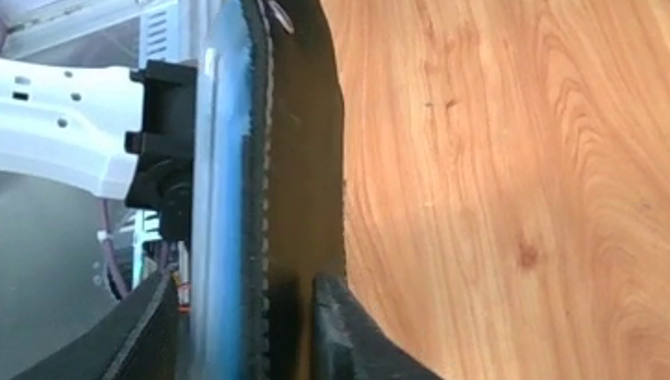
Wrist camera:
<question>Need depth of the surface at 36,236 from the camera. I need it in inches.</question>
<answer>I'd estimate 24.7 in.</answer>
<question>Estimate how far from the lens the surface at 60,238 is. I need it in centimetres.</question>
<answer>61.8 cm or so.</answer>
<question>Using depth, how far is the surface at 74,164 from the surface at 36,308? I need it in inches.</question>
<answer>roughly 8.3 in</answer>
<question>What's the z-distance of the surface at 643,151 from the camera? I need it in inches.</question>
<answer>Approximately 20.1 in.</answer>
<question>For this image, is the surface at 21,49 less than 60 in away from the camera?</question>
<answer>Yes</answer>
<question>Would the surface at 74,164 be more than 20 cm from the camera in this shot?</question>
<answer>Yes</answer>
